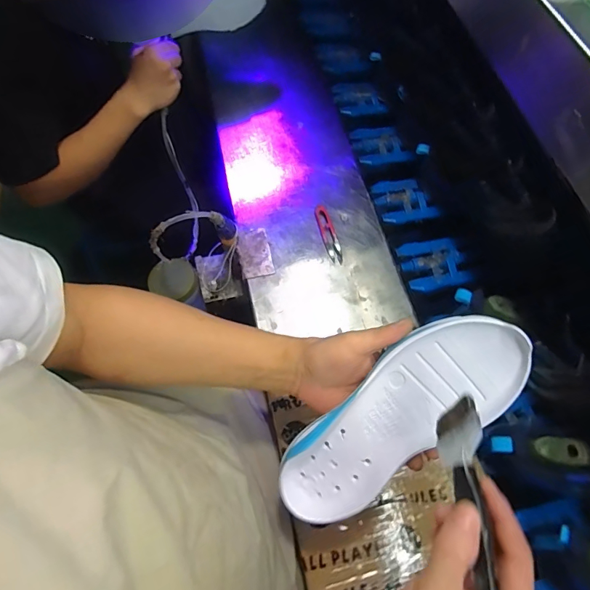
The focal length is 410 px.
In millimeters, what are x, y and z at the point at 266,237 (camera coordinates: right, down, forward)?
(-44, -93, 647)

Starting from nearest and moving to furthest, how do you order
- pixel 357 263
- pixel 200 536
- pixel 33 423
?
pixel 33 423
pixel 200 536
pixel 357 263

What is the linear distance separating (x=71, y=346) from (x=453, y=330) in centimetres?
34.7

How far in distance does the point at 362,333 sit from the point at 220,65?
61.5 cm

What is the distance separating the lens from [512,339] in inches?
13.37

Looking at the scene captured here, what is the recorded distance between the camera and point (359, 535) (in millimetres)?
483

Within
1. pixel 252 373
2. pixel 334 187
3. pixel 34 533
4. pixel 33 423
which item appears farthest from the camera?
pixel 334 187

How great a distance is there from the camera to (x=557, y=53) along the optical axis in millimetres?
733

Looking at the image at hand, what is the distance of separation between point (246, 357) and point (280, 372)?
0.037 m

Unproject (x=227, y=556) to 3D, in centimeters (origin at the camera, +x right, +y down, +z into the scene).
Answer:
(-5.1, 20.0, 32.8)

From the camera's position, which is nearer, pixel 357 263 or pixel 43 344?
pixel 43 344

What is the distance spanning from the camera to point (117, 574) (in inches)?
8.98

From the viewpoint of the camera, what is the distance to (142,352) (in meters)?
0.401

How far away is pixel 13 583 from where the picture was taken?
17.9 centimetres

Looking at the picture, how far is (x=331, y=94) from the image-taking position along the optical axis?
2.782ft

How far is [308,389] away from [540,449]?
0.953ft

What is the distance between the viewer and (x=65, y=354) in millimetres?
391

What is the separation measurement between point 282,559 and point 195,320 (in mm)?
274

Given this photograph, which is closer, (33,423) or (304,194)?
(33,423)

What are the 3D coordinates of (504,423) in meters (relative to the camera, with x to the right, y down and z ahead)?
(0.295, 0.180, 0.566)

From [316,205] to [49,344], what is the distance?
1.490 ft

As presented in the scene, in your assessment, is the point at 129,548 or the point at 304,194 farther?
the point at 304,194

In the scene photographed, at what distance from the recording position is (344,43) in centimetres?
89.0
